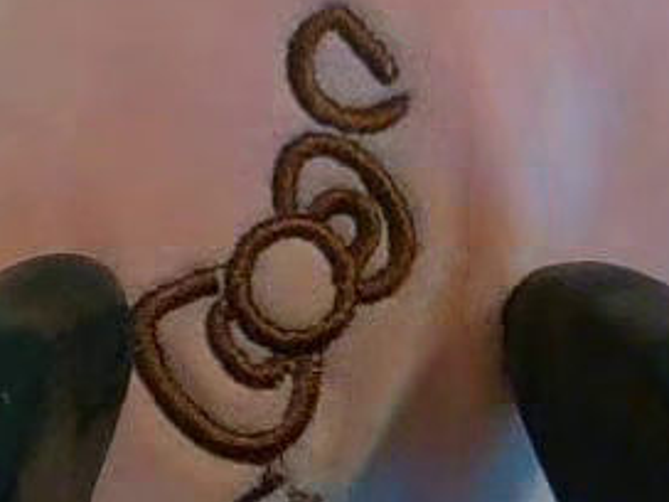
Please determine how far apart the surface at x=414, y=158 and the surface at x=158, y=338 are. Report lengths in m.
approx 0.035 m
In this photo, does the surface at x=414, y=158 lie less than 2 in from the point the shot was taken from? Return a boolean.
False
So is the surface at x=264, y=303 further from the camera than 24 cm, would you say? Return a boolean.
False
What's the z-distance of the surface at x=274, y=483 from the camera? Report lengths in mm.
That's 104 mm.
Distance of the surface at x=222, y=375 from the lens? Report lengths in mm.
The surface at x=222, y=375 sits about 103 mm away.
